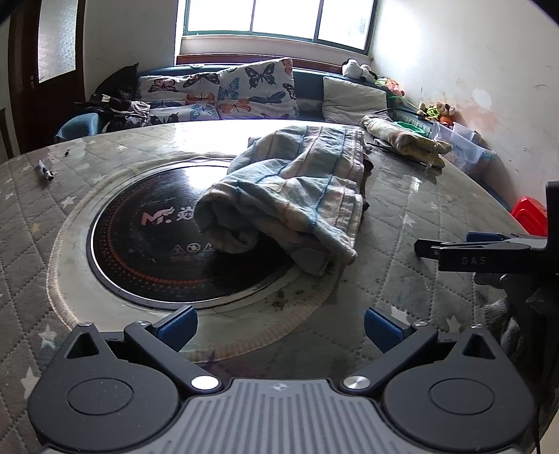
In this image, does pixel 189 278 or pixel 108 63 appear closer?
pixel 189 278

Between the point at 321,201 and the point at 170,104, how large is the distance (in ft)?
5.547

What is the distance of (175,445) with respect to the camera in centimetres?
3.7

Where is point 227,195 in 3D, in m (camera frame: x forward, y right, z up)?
(0.192, -0.041, 0.038)

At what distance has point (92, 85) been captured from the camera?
4.346ft

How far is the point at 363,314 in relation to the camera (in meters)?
0.192

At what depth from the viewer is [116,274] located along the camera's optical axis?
193 millimetres

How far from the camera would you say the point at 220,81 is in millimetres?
1508

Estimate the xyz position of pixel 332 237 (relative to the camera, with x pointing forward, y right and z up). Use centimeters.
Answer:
(19.3, 3.8, 0.7)

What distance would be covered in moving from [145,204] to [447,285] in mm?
339

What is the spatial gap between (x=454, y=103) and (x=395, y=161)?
186.9 centimetres

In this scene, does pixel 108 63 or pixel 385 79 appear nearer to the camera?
pixel 108 63

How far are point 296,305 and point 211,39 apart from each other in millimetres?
2684

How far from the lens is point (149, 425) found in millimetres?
41

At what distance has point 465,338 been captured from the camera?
7.3 centimetres

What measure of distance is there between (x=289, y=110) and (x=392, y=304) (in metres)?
1.832

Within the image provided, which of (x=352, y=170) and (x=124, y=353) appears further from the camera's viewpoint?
(x=352, y=170)

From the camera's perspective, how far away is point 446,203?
0.362 m

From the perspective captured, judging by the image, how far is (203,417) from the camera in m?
0.046

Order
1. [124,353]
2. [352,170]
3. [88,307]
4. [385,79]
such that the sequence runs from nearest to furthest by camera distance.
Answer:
[124,353]
[88,307]
[352,170]
[385,79]

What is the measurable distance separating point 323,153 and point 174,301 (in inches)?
10.30

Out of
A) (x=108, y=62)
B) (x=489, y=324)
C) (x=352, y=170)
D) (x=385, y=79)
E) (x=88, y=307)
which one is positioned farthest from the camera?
(x=385, y=79)

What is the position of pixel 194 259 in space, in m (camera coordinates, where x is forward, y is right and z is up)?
(0.216, -0.076, -0.012)
